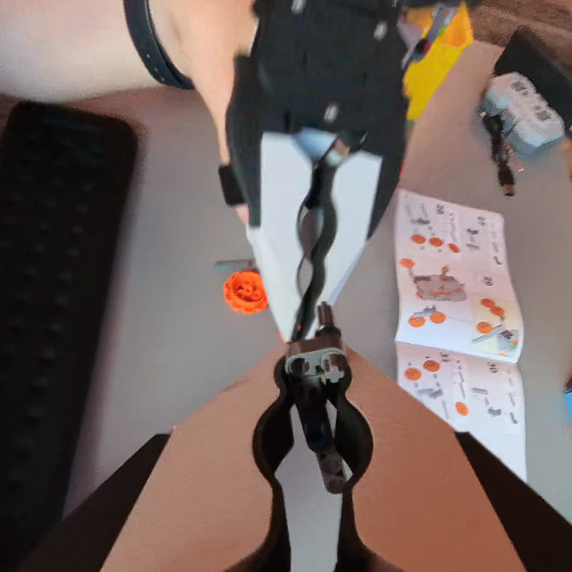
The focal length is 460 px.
Guess how far the dark grey toy beam near [310, 368] is from the lens. Give it in m. Tell me briefly.
=> Around 0.114 metres.
distance from camera to the grey table near [159, 191], in m? Answer in a sentence.
=> It's about 0.451 metres away.
What's the distance to point [77, 345] from the camera position, in m? Tell me briefly.
=> Roughly 0.335 metres.
Camera distance of the black strip near [11, 309], in m? Tell me briefly.
=> About 0.342 metres from the camera.
Find how much deeper the open instruction booklet near [453, 286] is than point [363, 367] in this image. Give it in m. Answer in a sentence.
=> That's about 0.331 metres.
